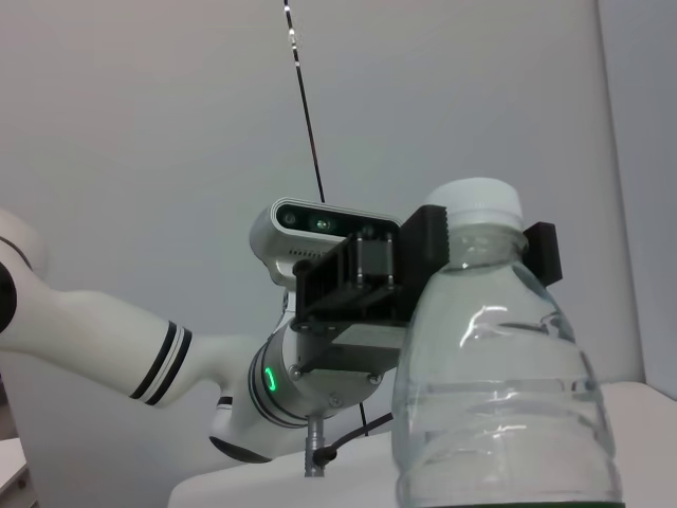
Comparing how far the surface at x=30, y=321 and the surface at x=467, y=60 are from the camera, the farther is the surface at x=467, y=60.
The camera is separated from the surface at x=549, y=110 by 0.763m.
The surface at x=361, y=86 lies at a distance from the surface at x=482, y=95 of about 0.144m.
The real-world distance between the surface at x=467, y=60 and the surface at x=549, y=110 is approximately 0.116m.
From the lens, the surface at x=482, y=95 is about 0.752m away.
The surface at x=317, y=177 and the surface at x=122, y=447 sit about 0.393m from each other.
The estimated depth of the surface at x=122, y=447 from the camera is 0.762m.
